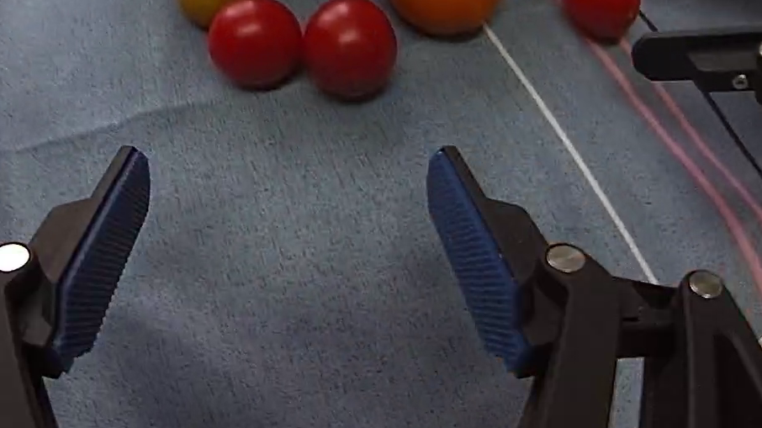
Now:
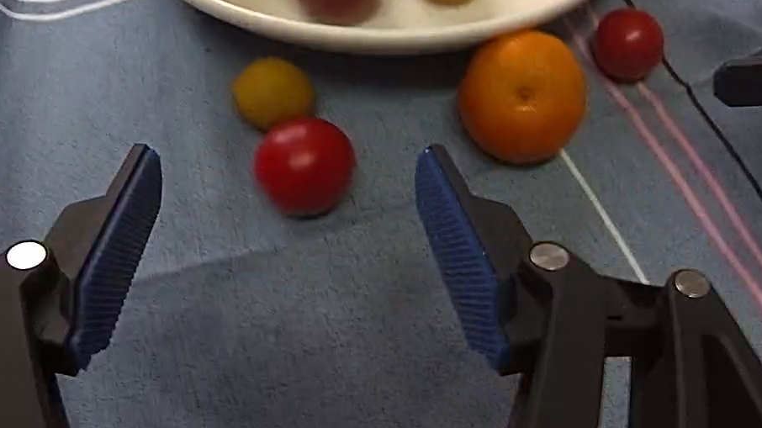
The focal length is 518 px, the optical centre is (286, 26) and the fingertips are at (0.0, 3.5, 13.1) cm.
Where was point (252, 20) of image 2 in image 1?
out of view
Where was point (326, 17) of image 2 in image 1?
out of view
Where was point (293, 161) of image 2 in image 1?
[240, 30]
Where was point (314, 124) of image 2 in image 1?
[262, 1]
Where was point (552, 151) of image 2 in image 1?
[475, 24]
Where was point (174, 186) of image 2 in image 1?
[125, 54]
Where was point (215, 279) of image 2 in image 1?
[154, 128]
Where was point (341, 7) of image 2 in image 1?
out of view
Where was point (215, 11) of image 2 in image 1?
out of view
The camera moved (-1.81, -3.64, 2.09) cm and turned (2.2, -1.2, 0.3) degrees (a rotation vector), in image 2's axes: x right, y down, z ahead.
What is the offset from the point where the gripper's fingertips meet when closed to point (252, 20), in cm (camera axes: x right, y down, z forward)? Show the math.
Match in image 1: out of view, so can't triangulate
Depth ≈ 16.9 cm
Right of the camera = (x − centre x) × depth / focal length = (252 − 286) × 16.9 / 518 = -1.1 cm
Down from the camera = (y − centre y) × depth / focal length = (20 − 26) × 16.9 / 518 = -0.2 cm
Offset = (right, down, depth) − fingertips = (-1.1, -0.2, 16.9) − (0.0, 3.5, 13.1) = (-1.1, -3.7, 3.8) cm
If I closed now, would that point be between the fingertips? no
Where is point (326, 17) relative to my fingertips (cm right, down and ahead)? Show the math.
Match in image 1: out of view, so can't triangulate
Depth ≈ 19.6 cm
Right of the camera = (x − centre x) × depth / focal length = (326 − 286) × 19.6 / 518 = 1.5 cm
Down from the camera = (y − centre y) × depth / focal length = (17 − 26) × 19.6 / 518 = -0.3 cm
Offset = (right, down, depth) − fingertips = (1.5, -0.3, 19.6) − (0.0, 3.5, 13.1) = (1.5, -3.8, 6.5) cm
If I closed now, would that point be between the fingertips? no
